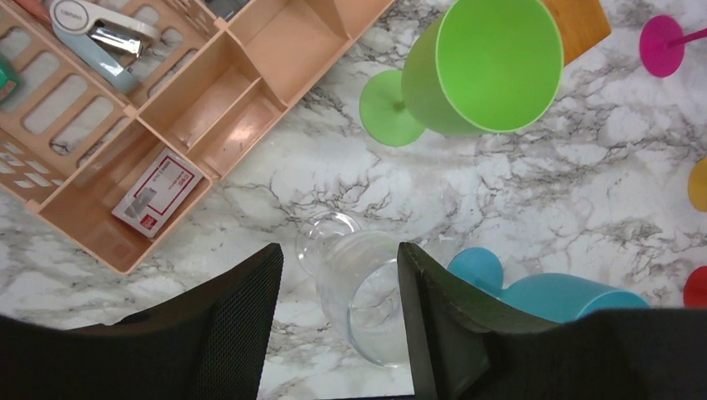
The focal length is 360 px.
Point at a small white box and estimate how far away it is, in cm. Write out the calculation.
Position in the image: (170, 178)
Edges: (139, 179), (175, 209)
Size in pixels = sqrt((175 - 139)^2 + (209 - 179)^2) = 47 px
True size ≈ 3.6 cm
Distance from the camera = focal length * true size / size in pixels = 360 * 3.6 / 47 = 27.6 cm
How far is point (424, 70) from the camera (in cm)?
20.6
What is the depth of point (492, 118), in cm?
24.1
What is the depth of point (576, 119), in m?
0.421
